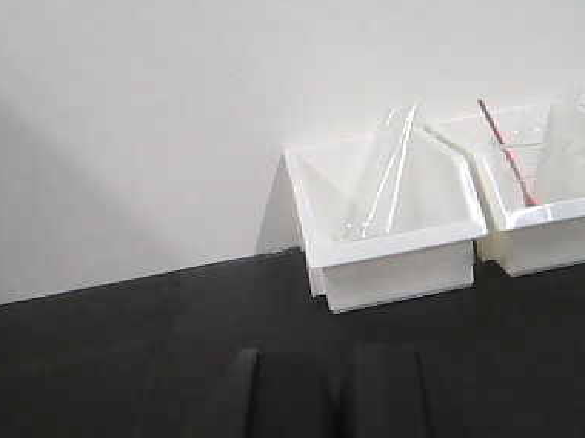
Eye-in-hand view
Query: Camera distance of point <547, 271>, in inches?
Result: About 26.2in.
Query: depth of point <516, 36>
In inches, please.
Result: About 32.6in.
Query: How far from the camera would you say point <73, 73> is, in inches?
Result: About 31.3in.
Query: Point <357, 57> closer than 80in to the lens?
Result: Yep.
Query: I want to know how far point <299, 99> is from the camera. In inches, please.
Result: About 32.4in.
